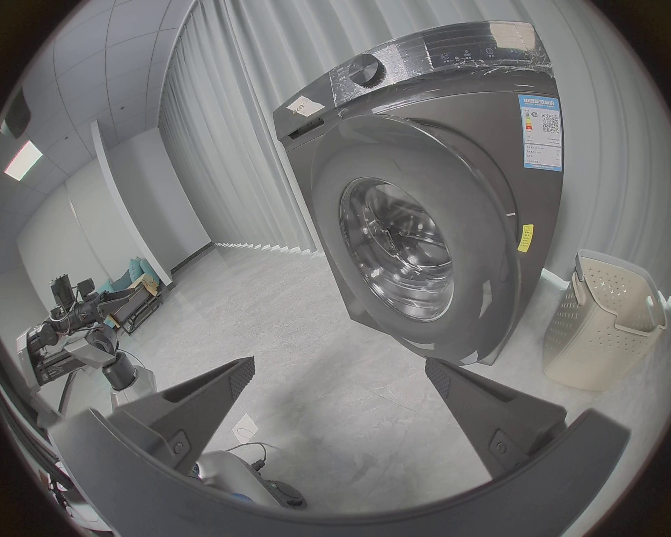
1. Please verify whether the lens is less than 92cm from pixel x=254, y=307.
no
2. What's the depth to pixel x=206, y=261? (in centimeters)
approximately 258.5cm
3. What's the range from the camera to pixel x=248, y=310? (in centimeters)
approximately 114.1cm
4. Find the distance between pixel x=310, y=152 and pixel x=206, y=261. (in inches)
approximately 118.5in
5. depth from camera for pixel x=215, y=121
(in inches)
approximately 46.4in
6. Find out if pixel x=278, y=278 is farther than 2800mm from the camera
no
